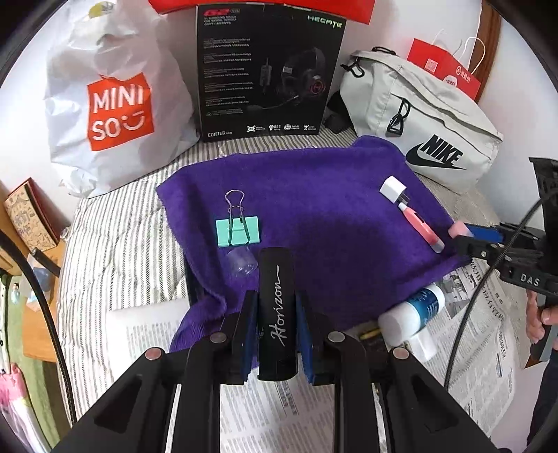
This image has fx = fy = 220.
Order the point at 298,118 and the point at 256,188 by distance to the camera: which is closest?
a: the point at 298,118
b: the point at 256,188
-> b: the point at 256,188
What is the true 3D distance from the point at 241,377 to the point at 322,89?
a: 377 mm
b: 784 mm
-> a: 377 mm
Depth reading at the point at 180,304?
a: 102 mm
b: 179 mm
c: 312 mm
d: 58 mm
-> b: 179 mm
